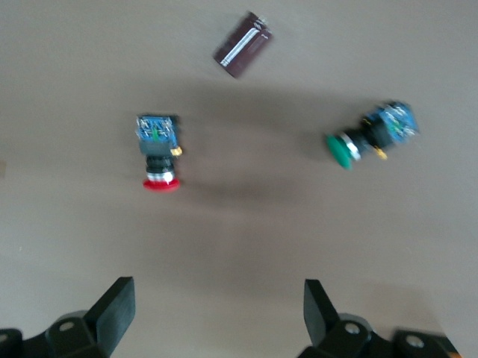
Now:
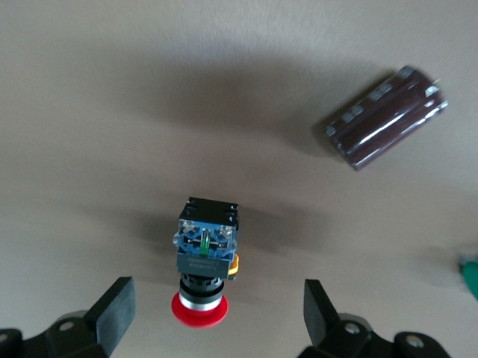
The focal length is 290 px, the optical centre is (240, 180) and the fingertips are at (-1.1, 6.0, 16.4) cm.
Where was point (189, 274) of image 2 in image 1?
[148, 156]
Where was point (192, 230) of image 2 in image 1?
[146, 125]
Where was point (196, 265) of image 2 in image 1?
[151, 149]
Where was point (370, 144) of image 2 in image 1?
[234, 59]
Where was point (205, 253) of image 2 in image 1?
[156, 140]
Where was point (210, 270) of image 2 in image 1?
[160, 151]
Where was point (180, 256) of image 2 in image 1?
[141, 143]
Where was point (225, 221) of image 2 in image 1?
[164, 116]
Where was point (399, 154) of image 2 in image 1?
[261, 70]
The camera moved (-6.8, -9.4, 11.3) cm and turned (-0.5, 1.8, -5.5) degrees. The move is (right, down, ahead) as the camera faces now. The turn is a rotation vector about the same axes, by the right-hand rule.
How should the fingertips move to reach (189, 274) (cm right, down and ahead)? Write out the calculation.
Same point in image 1: (148, 156)
Lens distortion: small
With the camera's turn undone = (148, 156) rotated by (0.5, -1.8, 5.5) degrees = (141, 144)
Parallax in y = 144 - 274 = -130 px
Pixels from centre = 144 - 180 = -36 px
Depth = (focal length · move down - pixels from centre · move ahead) / parallax = (290 · (-9.4) - (-36) · 11.3) / (-130) = (-2726 - (-406.8)) / (-130) = -2319.2 / (-130) = 17.8 cm
Right of the camera = (x - centre x) · depth / focal length = (189 - 240) · 17.8 / 290 = -3.1 cm
Down from the camera = (y - centre y) · depth / focal length = (274 - 180) · 17.8 / 290 = 5.8 cm
Offset = (right, down, depth) - fingertips = (-3.1, 5.8, 17.8) - (-1.1, 6.0, 16.4) = (-2.0, -0.2, 1.4) cm
If I closed now, would that point be between the fingertips? maybe
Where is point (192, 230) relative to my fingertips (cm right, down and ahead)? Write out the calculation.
Same point in image 1: (146, 125)
Lens distortion: small
With the camera's turn undone = (146, 125) rotated by (0.5, -1.8, 5.5) degrees = (142, 112)
Parallax in y = 112 - 230 = -118 px
Pixels from centre = 112 - 180 = -68 px
Depth = (focal length · move down - pixels from centre · move ahead) / parallax = (290 · (-9.4) - (-68) · 11.3) / (-118) = (-2726 - (-768.4)) / (-118) = -1957.6 / (-118) = 16.6 cm
Right of the camera = (x - centre x) · depth / focal length = (192 - 240) · 16.6 / 290 = -2.7 cm
Down from the camera = (y - centre y) · depth / focal length = (230 - 180) · 16.6 / 290 = 2.9 cm
Offset = (right, down, depth) - fingertips = (-2.7, 2.9, 16.6) - (-1.1, 6.0, 16.4) = (-1.6, -3.1, 0.2) cm
If I closed now, would that point be between the fingertips? no
